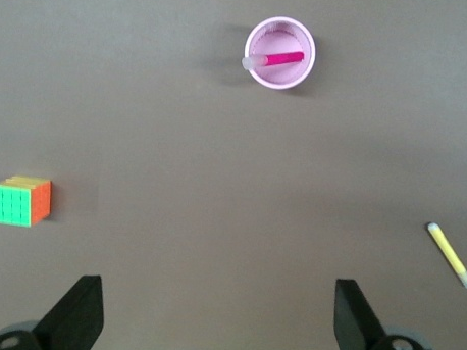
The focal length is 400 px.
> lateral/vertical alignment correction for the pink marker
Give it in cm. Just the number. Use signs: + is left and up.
(-2.5, 14.9)
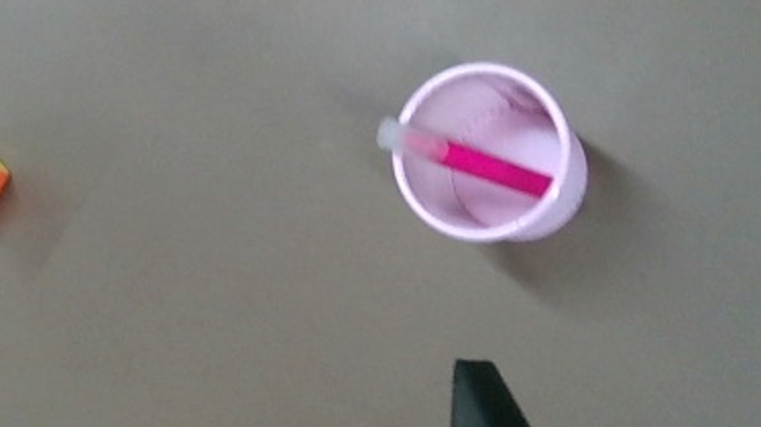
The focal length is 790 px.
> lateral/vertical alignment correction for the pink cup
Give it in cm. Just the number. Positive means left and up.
(-13.8, 3.4)
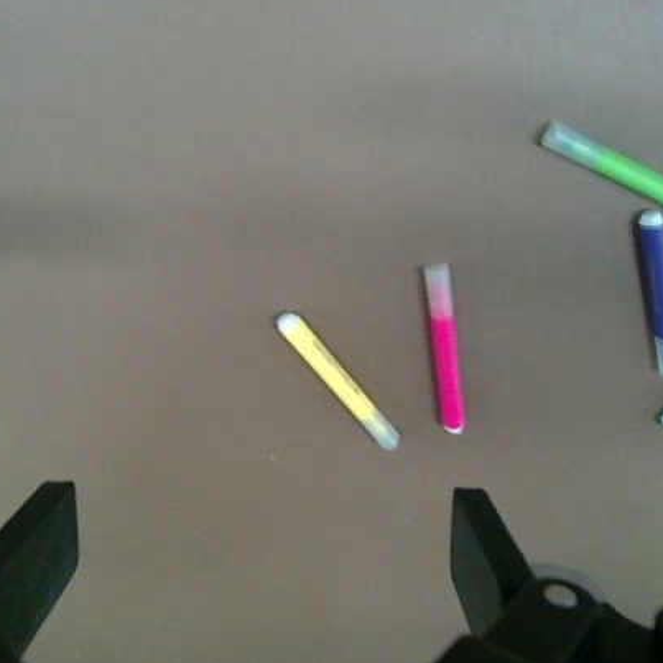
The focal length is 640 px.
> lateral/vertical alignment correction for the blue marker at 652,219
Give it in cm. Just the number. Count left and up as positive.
(-23.6, 8.2)
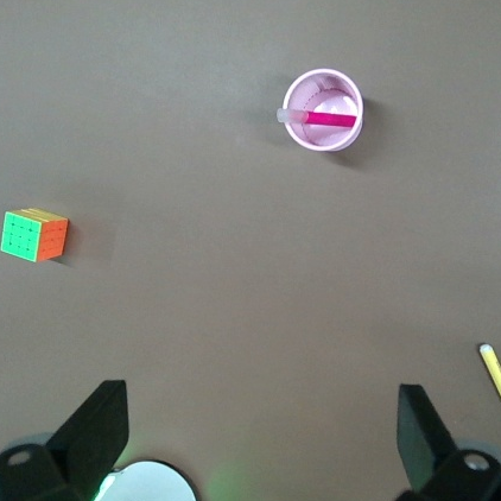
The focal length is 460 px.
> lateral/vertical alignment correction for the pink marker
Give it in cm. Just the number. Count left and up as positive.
(-0.4, 16.6)
